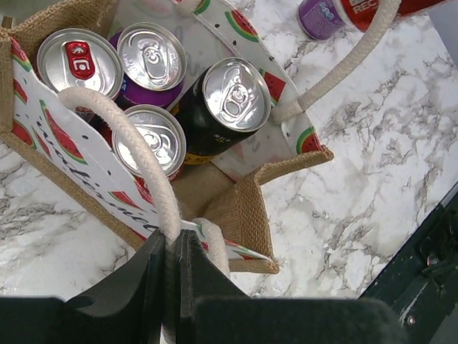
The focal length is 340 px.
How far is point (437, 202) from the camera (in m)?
0.543
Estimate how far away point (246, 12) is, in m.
0.453
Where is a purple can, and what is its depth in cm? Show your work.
Position in the image: (152, 55)
Endpoints: (144, 23), (154, 105)
Apparent span = sqrt((154 - 144)^2 + (105 - 23)^2) = 83 px
Physical span ≈ 6.1 cm
Depth = focal length * physical span / apparent span = 340 * 6.1 / 83 = 25.0 cm
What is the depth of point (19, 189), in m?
0.306
